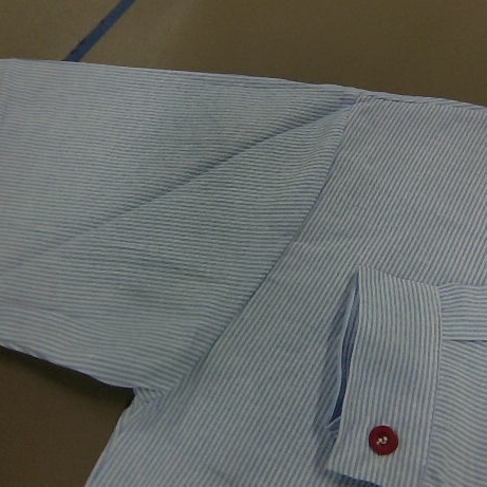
> To centre the shirt at [349, 291] by extending the frame, which side should I extend, left or right?
Right.
> Does the red button at [384, 441] appear somewhere other than left of the photo's centre?
Yes.
